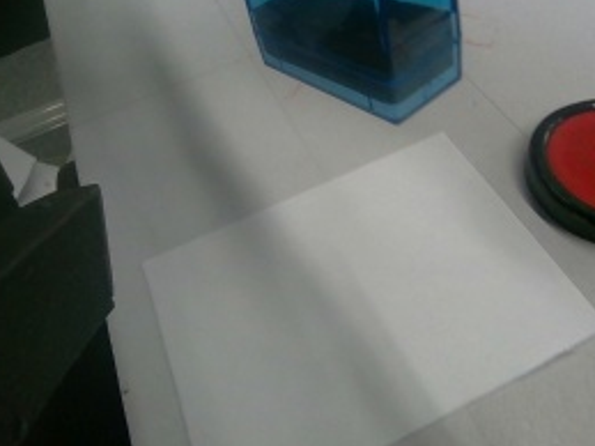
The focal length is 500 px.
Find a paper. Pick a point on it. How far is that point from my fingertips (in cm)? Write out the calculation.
Where the fingertips would meet: at (348, 200), depth ~ 11.2 cm
Paper: at (380, 300), depth ~ 19.1 cm
Ahead = object depth - fingertip depth = 19.1 - 11.2 = 7.9 cm
Right of the fingertips ~ 1.8 cm
Down from the fingertips ~ 4.3 cm
Straight-line distance = sqrt(ahead**2 + right**2 + down**2) = sqrt(7.9**2 + 1.8**2 + 4.3**2) = 9.2 cm
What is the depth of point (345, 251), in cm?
20.5
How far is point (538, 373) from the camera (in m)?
0.17
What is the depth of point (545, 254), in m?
0.19
